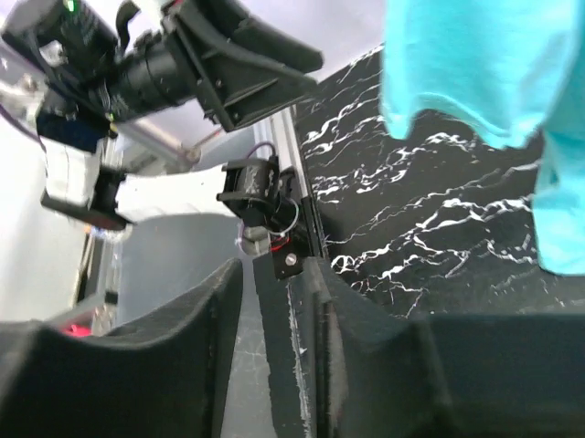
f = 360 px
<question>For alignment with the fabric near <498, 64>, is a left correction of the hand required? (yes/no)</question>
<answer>No.</answer>
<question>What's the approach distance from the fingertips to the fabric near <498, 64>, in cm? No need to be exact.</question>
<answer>The fabric near <498, 64>: 10 cm.</answer>
